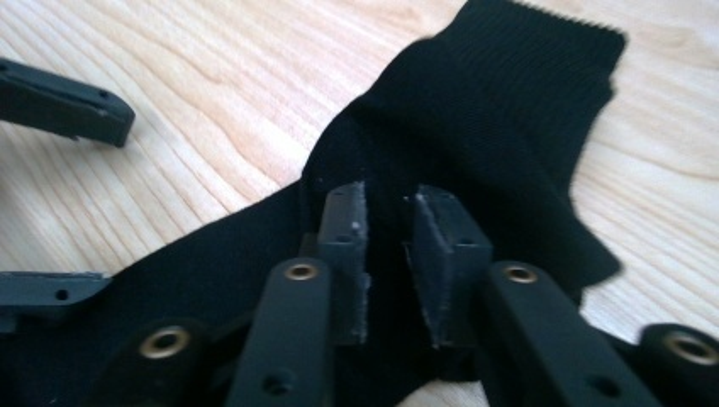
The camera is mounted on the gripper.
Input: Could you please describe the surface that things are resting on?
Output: It is a light-coloured surface with a visible wood grain.
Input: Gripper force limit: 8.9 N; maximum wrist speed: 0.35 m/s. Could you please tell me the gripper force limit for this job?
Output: The gripper force limit is 8.9 N.
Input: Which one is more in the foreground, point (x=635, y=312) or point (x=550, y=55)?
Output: point (x=635, y=312)
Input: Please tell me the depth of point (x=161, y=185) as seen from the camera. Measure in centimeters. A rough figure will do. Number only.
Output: 14
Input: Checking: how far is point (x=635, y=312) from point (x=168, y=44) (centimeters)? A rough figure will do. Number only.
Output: 22
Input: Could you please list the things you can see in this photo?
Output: I can see a piece of black fabric that looks like a sock, dark gripper fingers with metal fasteners, and a light wood-grain surface.
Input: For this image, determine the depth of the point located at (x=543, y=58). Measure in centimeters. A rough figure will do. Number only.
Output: 15
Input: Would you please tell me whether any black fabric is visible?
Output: Yes, there is black fabric in view.
